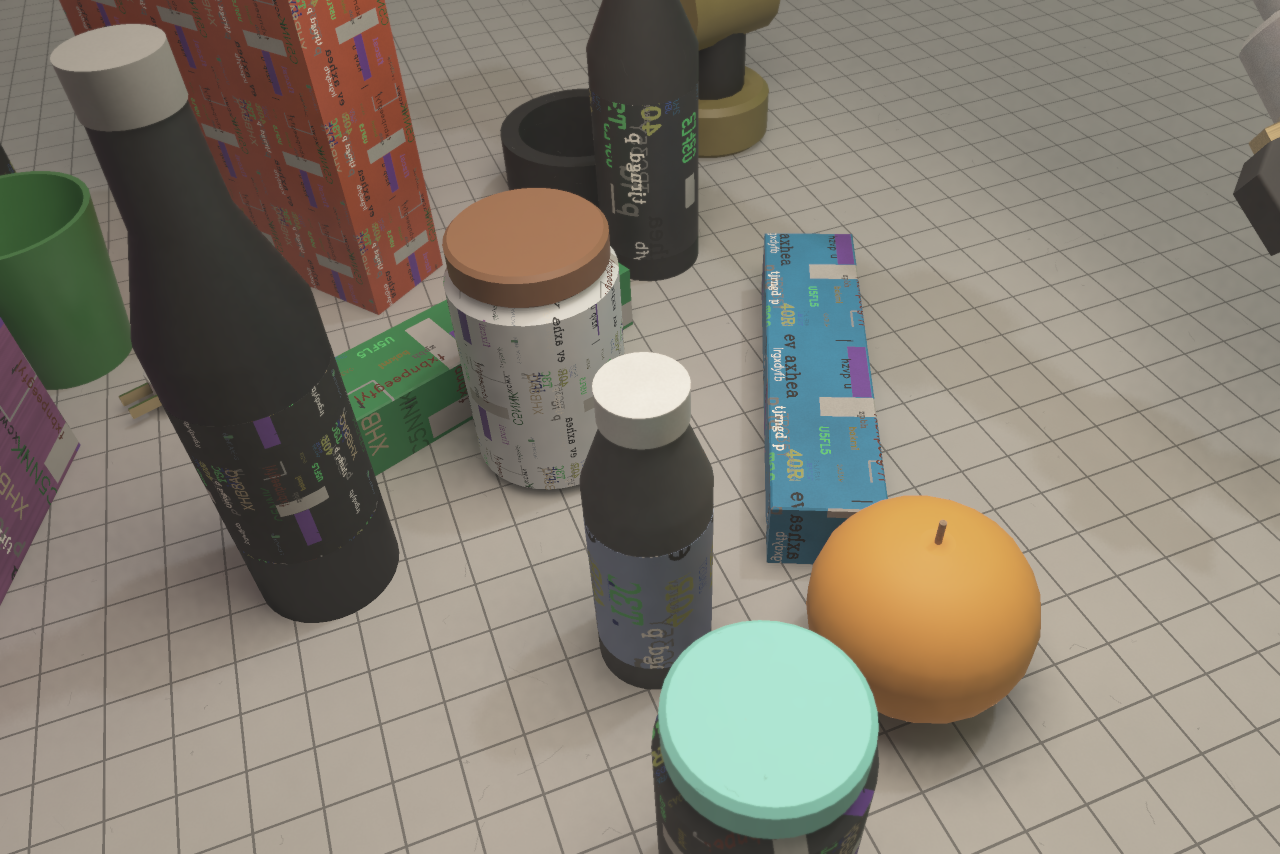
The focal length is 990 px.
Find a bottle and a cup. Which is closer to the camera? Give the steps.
Bottle: at (231, 339), depth ≈ 31.2 cm
Cup: at (59, 280), depth ≈ 48.0 cm
Depths: 31.2 < 48.0
Closer to the camera: bottle
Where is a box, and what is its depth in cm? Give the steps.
Location: (815, 395)
Edges: (764, 398), (873, 396)
Span in pixels = √((873 - 764)² + (398 - 396)²) = 109 px
Actual span ≈ 4.8 cm
Depth = focal length × actual span / span in pixels = 990 × 4.8 / 109 = 43.6 cm
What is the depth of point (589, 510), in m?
0.323
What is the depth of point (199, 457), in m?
0.346
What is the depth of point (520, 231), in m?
0.395
